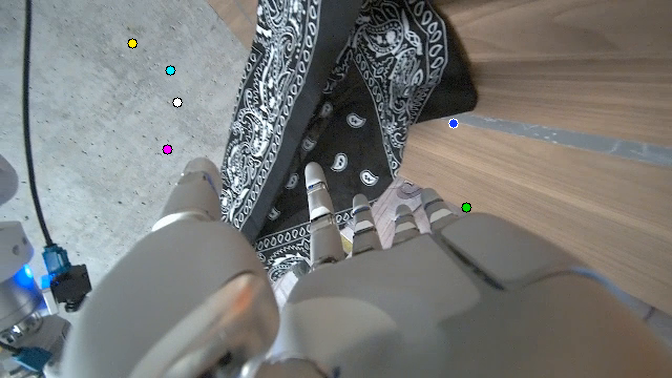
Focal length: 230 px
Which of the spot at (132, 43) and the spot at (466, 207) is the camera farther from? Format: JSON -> {"answer": "spot at (132, 43)"}
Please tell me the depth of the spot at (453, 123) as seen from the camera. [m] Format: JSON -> {"answer_m": 0.30}
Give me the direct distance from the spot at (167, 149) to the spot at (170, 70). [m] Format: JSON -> {"answer_m": 0.22}
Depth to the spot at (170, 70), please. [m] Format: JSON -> {"answer_m": 0.68}
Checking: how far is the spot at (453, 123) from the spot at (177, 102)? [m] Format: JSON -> {"answer_m": 0.77}
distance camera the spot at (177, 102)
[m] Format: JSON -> {"answer_m": 0.71}
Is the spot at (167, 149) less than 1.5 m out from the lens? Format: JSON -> {"answer": true}
